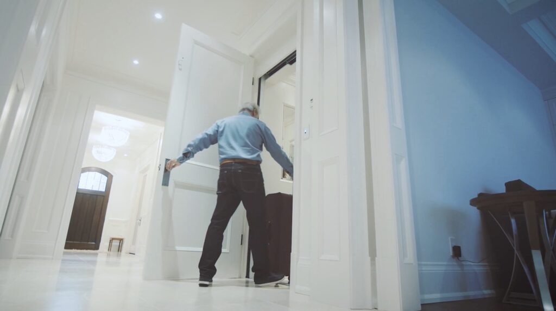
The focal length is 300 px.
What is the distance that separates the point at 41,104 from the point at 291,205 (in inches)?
147

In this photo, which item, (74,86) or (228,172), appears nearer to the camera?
(228,172)

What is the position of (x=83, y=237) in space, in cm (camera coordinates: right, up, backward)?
(-548, -230, -854)

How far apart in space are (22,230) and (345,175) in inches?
166

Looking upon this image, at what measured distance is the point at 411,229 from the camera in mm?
1543

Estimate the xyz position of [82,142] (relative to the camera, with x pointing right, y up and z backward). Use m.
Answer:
(-2.78, 0.19, -4.32)

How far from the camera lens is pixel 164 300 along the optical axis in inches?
53.0

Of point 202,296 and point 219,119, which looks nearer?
point 202,296

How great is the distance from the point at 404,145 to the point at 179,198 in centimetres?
180

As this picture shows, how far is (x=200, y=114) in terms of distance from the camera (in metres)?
2.86

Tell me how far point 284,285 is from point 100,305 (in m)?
1.44

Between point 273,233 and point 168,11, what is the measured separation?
2738 millimetres

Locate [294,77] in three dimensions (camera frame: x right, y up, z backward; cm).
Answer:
(21, 100, -391)

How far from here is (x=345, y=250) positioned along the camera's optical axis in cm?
145

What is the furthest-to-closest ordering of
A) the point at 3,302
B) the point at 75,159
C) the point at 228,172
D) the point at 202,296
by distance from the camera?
the point at 75,159
the point at 228,172
the point at 202,296
the point at 3,302

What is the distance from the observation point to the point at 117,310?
108 cm

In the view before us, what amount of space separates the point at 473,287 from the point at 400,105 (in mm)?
1282

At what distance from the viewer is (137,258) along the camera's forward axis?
5270mm

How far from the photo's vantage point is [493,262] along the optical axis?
2.17 meters

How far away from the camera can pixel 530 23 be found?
3.14 metres

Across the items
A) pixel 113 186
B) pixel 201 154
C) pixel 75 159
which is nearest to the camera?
pixel 201 154

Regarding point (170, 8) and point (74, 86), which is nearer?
point (170, 8)

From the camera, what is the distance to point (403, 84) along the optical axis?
2070 mm
